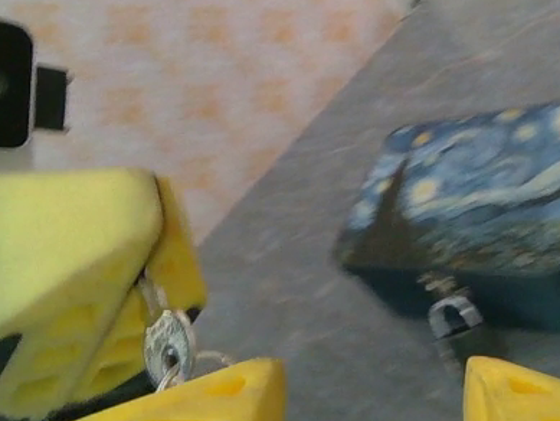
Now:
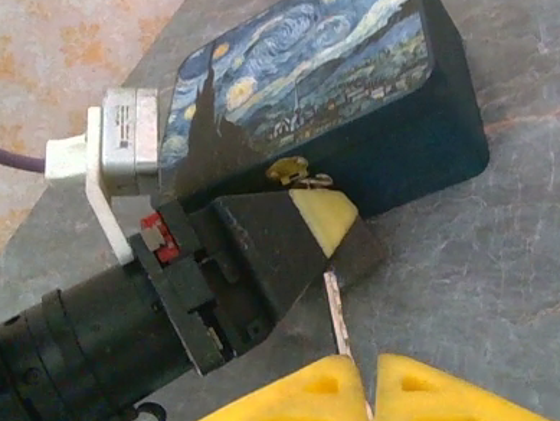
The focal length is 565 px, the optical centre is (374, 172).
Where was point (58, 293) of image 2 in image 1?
moved
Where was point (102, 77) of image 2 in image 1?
[280, 124]
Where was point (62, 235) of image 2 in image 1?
[236, 261]
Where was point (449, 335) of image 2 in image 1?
out of view
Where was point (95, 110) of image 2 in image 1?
moved
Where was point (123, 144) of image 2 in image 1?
moved
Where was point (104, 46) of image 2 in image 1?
[286, 99]
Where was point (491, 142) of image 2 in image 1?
out of view
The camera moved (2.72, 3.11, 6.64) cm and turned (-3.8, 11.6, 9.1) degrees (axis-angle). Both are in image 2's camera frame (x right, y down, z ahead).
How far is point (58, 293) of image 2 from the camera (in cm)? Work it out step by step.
Match in image 1: it moved, so can't triangulate
Estimated depth: about 22.7 cm
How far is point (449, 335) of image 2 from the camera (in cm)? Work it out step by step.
Match in image 1: out of view, so can't triangulate
Estimated depth: about 25.7 cm
